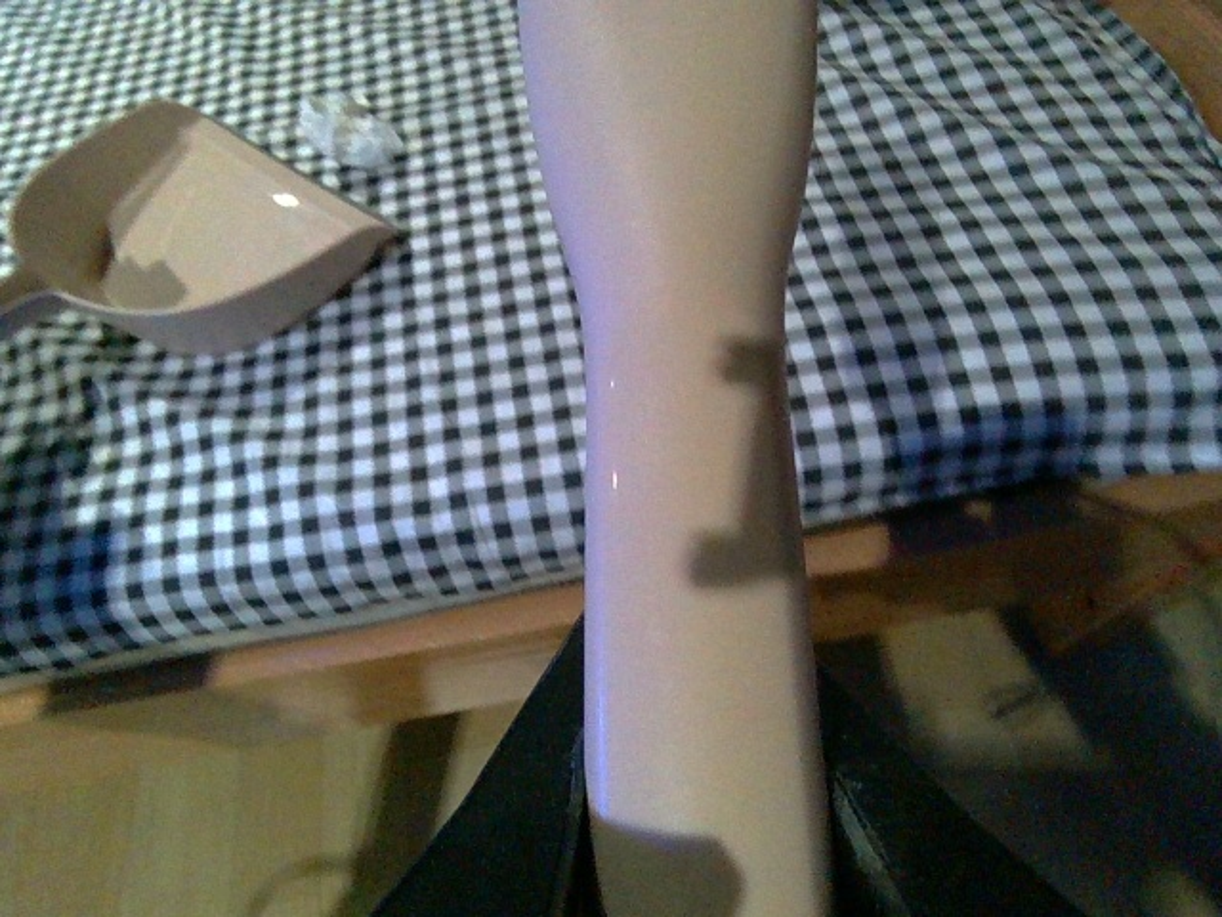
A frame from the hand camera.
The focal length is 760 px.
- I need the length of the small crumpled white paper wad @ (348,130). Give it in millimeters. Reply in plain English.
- Measured end to end, the small crumpled white paper wad @ (348,130) is approximately 68 millimeters.
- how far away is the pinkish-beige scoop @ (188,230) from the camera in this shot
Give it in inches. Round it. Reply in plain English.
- Measured from the camera, the pinkish-beige scoop @ (188,230) is 21 inches away.
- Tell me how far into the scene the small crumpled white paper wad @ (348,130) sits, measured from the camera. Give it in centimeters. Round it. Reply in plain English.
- The small crumpled white paper wad @ (348,130) sits 52 centimeters from the camera.
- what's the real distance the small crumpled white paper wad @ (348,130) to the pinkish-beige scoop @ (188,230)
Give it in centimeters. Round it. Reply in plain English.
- The small crumpled white paper wad @ (348,130) and the pinkish-beige scoop @ (188,230) sit about 13 centimeters from each other.
